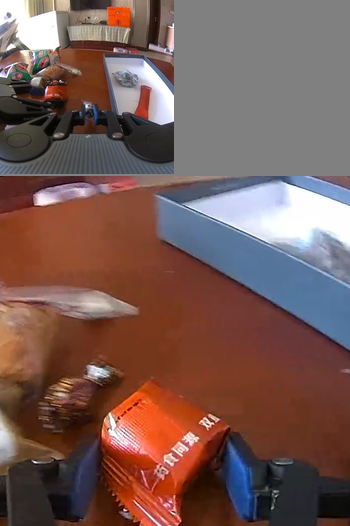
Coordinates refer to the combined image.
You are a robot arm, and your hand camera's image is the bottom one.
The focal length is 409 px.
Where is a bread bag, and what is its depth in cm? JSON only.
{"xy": [12, 345], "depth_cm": 17.9}
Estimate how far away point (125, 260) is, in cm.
32.2
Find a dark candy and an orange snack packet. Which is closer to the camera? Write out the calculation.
Dark candy: at (77, 395), depth: about 18.9 cm
Orange snack packet: at (159, 458), depth: about 12.7 cm
Depths: 12.7 < 18.9
Closer to the camera: orange snack packet
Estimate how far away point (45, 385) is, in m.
0.212
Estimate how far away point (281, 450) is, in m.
0.177
